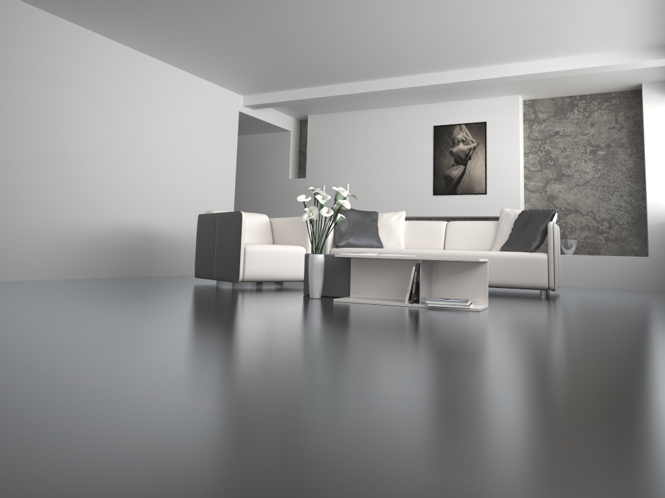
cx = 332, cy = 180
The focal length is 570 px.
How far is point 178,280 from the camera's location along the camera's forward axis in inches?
230

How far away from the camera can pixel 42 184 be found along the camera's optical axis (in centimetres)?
529

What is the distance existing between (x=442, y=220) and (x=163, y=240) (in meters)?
3.88

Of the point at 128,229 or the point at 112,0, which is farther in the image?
the point at 128,229

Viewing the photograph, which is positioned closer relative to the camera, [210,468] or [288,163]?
[210,468]

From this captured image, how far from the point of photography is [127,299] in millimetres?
3523

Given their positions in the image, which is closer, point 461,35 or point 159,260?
point 461,35

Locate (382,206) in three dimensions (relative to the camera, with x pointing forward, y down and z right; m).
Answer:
(8.37, 0.38, 0.73)

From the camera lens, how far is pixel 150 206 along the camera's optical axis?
6.47 m

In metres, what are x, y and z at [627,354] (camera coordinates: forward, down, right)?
(2.01, 0.61, 1.04)

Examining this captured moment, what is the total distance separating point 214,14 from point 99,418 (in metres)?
4.74

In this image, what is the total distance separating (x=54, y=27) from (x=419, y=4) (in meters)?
3.44

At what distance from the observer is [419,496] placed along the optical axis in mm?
775

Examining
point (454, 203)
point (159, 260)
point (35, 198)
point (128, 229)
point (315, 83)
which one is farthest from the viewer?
point (454, 203)

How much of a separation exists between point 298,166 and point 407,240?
12.0 ft

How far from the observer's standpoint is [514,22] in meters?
5.31

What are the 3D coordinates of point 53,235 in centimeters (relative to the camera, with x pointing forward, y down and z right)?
(537, 51, -262)

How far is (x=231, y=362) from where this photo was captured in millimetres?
1664

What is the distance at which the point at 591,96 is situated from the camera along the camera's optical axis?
7509 millimetres

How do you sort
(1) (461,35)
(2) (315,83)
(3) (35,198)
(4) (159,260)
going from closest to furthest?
1. (3) (35,198)
2. (1) (461,35)
3. (4) (159,260)
4. (2) (315,83)

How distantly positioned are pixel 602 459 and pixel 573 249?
6.77m

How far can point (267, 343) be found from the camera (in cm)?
201

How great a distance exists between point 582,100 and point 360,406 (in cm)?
729
